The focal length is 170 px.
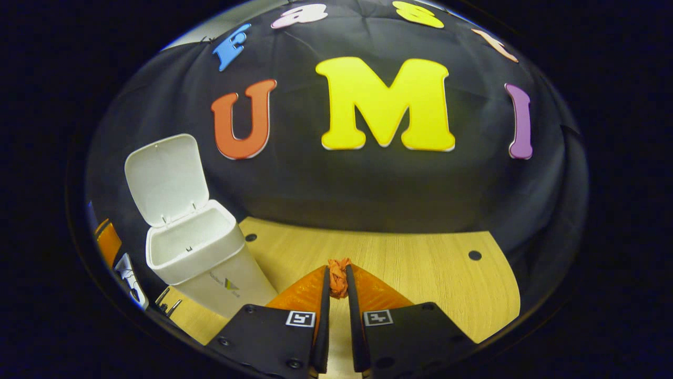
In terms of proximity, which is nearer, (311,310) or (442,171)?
(311,310)

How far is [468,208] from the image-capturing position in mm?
512

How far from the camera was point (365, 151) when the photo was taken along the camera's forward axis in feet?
1.610

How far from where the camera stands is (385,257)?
539mm

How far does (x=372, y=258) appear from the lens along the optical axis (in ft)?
1.766

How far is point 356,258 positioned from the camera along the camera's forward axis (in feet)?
1.779

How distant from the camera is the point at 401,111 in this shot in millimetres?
402

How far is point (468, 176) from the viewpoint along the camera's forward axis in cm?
45.2

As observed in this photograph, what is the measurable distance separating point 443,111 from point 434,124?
0.194ft

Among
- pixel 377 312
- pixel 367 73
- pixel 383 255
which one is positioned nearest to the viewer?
pixel 377 312

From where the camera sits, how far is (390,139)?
0.454 m

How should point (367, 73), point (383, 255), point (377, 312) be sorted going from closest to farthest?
point (377, 312) → point (367, 73) → point (383, 255)

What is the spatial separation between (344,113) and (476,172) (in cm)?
49.1

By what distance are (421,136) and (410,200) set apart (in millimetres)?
248

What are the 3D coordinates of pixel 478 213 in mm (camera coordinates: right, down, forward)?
(566, 90, 512)

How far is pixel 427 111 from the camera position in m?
0.382

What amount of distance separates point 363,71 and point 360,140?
0.246 meters

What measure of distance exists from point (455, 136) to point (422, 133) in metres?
0.114

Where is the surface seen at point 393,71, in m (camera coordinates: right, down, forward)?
(0.156, -0.392, 0.342)

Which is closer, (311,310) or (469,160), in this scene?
(311,310)

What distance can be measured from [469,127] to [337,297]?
58.3 cm

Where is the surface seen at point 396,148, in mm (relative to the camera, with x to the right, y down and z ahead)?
(171, -154, 465)
